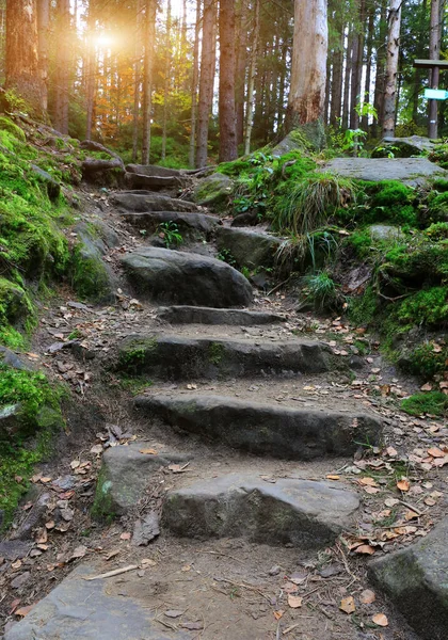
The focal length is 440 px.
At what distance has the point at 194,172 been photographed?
383 inches

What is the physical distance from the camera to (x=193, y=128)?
19016mm

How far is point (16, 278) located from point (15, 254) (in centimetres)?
23

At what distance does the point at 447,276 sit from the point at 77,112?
68.4ft

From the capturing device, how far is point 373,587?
6.93ft

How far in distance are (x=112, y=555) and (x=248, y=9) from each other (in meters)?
19.1

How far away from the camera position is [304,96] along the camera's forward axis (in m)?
8.97

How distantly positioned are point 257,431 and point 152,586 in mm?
1268

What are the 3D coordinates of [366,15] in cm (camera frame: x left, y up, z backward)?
(-749, 1602, -2327)

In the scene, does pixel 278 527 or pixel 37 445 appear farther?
pixel 37 445

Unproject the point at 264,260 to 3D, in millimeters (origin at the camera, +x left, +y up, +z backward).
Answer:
(-546, 808, -6031)

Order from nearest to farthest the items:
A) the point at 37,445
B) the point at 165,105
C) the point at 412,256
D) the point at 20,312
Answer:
the point at 37,445 → the point at 20,312 → the point at 412,256 → the point at 165,105

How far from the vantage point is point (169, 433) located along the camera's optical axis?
327 cm

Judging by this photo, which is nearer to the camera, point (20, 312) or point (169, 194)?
point (20, 312)

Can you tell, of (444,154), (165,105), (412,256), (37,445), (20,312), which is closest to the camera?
(37,445)

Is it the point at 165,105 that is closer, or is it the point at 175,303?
the point at 175,303

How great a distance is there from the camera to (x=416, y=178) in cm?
613

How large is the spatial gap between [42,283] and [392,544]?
11.8 ft

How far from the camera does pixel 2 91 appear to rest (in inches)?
270

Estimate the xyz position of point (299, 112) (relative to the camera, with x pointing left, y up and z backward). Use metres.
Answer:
(-1.54, 4.24, -9.03)

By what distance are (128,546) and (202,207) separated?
6.23 m

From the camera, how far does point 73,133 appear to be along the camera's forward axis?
2012 cm

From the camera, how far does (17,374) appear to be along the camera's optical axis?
3.02m
